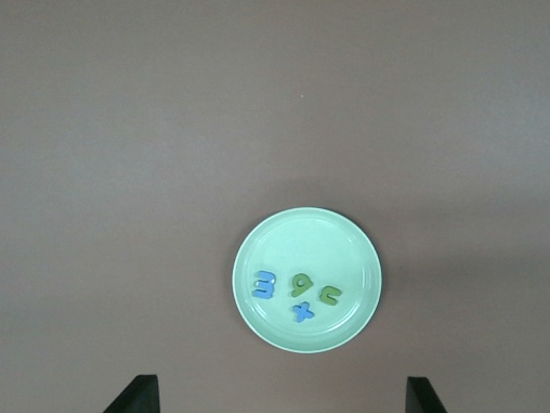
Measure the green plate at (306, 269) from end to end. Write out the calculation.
Physical span ≈ 20.0 cm
Edge pixels: (233, 280), (381, 280)
Span in the image = 381 − 233 = 148 px
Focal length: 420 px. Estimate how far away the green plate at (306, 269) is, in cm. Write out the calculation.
Depth = focal length × physical span / span in the image = 420 × 20.0 / 148 = 56.8 cm
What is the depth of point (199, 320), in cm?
59.7
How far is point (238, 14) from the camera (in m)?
0.54
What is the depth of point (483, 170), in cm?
56.9
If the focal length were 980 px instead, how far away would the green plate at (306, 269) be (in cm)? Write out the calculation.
Depth = focal length × physical span / span in the image = 980 × 20.0 / 148 = 132.4 cm
